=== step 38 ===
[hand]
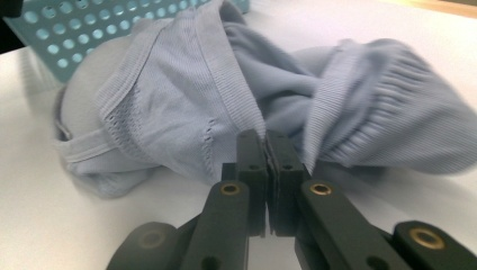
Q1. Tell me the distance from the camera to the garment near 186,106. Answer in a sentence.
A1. That's 10.6 cm.

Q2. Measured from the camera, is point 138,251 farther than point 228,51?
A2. No

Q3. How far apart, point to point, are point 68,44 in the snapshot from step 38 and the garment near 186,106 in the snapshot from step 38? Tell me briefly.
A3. Roughly 22.2 cm.

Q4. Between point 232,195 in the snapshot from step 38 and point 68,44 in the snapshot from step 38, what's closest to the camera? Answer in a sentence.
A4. It looks like point 232,195 in the snapshot from step 38 is nearer.

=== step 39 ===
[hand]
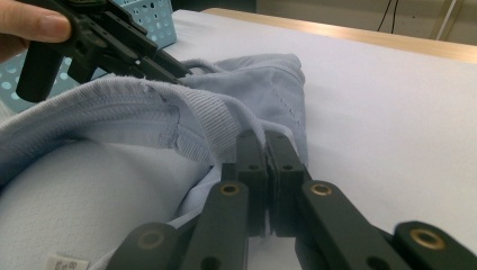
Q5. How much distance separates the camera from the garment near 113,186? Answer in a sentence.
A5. The garment near 113,186 sits about 11.3 cm away.

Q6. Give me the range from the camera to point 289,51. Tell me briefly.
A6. 35.9 cm from the camera.

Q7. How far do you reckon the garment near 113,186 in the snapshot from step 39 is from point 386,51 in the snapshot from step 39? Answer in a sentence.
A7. It comes to 35.8 cm.

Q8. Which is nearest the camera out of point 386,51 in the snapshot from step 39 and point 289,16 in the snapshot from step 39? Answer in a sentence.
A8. The closer one is point 386,51 in the snapshot from step 39.

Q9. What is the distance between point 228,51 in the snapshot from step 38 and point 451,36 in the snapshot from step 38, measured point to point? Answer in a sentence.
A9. I get 27.4 cm.

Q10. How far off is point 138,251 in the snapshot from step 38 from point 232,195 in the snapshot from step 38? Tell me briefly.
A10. Estimated: 2.5 cm.

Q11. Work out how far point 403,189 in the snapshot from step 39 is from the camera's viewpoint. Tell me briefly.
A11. 17.6 cm, roughly.

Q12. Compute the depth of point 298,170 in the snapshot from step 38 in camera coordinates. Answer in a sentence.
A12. Its depth is about 7.3 cm.

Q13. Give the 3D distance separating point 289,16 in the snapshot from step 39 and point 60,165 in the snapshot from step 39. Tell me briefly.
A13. 167.4 cm

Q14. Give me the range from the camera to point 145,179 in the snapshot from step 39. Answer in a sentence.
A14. I'd say 13.5 cm.

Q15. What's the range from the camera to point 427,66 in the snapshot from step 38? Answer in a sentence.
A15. Its depth is about 11.2 cm.

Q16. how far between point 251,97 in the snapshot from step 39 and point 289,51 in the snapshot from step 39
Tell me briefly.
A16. About 20.3 cm, straight-line.

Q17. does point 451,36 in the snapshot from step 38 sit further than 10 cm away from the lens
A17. Yes

